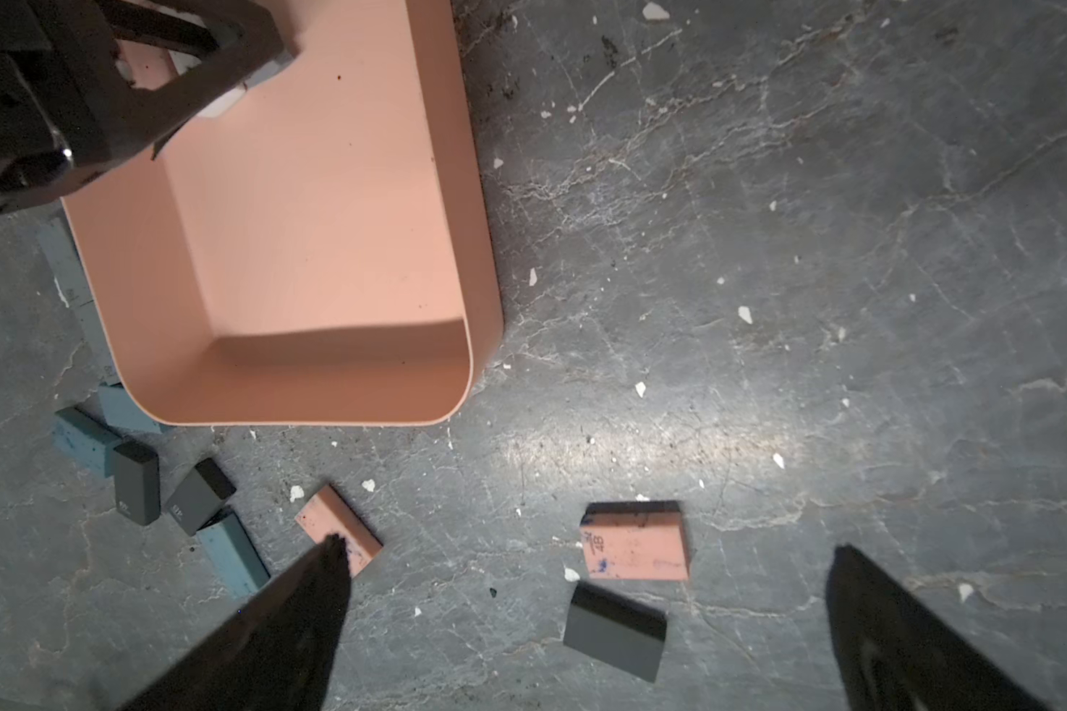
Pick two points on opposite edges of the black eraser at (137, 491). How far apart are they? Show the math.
Real size ~ 4.9 cm
Endpoints: (133, 441), (140, 524)
Apparent size = sqrt((140 - 133)**2 + (524 - 441)**2) = 83 px
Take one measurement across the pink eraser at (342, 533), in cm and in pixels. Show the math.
Real size ~ 4.4 cm
Endpoints: (309, 500), (370, 561)
Apparent size = sqrt((370 - 309)**2 + (561 - 500)**2) = 86 px
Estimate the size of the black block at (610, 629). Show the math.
Real size ~ 4.5 cm
Endpoints: (568, 613), (663, 649)
Apparent size = sqrt((663 - 568)**2 + (649 - 613)**2) = 102 px
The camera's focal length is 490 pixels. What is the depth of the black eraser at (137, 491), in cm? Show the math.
Depth = focal length * real size / apparent size = 490 * 4.9 / 83 = 28.9 cm
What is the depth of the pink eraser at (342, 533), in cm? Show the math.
Depth = focal length * real size / apparent size = 490 * 4.4 / 86 = 25.1 cm
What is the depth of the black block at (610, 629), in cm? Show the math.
Depth = focal length * real size / apparent size = 490 * 4.5 / 102 = 21.6 cm
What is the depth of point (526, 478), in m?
0.228
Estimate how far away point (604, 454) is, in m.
0.214
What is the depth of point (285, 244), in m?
0.233
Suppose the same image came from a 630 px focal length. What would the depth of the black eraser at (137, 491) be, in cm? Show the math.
Depth = focal length * real size / apparent size = 630 * 4.9 / 83 = 37.2 cm
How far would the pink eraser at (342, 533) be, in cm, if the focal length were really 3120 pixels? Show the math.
Depth = focal length * real size / apparent size = 3120 * 4.4 / 86 = 159.6 cm
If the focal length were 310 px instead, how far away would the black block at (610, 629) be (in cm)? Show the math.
Depth = focal length * real size / apparent size = 310 * 4.5 / 102 = 13.7 cm
